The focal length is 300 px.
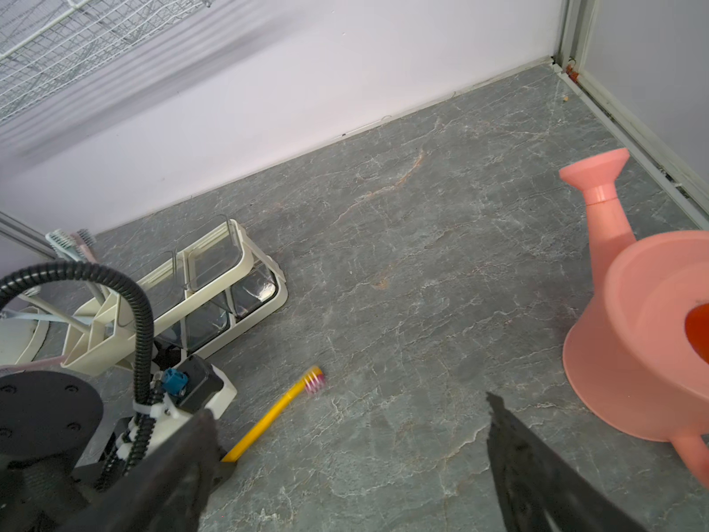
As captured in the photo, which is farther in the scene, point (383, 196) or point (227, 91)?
point (227, 91)

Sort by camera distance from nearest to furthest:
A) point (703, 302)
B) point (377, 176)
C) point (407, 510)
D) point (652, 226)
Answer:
point (703, 302) < point (407, 510) < point (652, 226) < point (377, 176)

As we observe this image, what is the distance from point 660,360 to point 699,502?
0.441ft

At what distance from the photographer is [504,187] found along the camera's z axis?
38.4 centimetres

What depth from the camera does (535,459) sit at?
0.079m

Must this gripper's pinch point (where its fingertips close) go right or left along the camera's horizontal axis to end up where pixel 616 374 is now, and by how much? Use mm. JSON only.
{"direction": "right", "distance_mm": 165}

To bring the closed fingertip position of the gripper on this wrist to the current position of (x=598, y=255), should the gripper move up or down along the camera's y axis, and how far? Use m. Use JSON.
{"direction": "up", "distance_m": 0.056}

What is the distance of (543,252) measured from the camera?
32.7cm

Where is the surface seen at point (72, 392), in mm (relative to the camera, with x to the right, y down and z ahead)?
(-165, 68, 173)

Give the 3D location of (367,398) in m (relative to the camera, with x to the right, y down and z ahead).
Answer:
(0.014, 0.127, 0.312)

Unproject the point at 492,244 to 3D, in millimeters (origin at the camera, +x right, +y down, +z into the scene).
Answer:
(161, -24, 351)

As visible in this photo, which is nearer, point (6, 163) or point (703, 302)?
point (703, 302)

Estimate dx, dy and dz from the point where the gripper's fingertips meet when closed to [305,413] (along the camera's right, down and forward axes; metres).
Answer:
(-0.052, 0.100, 0.228)

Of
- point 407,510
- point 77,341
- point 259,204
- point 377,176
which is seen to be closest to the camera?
point 407,510

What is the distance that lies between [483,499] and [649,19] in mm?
532

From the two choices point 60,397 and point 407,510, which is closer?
point 60,397

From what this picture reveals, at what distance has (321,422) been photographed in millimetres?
315

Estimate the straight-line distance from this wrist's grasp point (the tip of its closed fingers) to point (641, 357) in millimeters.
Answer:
168

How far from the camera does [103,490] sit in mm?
190

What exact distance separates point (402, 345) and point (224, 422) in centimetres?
22.5

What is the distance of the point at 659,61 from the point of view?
35.7cm

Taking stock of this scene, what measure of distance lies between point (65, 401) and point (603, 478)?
14.23 inches

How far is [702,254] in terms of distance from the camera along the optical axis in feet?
0.574

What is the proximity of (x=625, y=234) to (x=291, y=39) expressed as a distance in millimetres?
474

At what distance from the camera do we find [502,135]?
16.86 inches

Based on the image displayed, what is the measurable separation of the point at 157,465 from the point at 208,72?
55.2 cm

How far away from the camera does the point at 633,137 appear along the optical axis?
366 mm
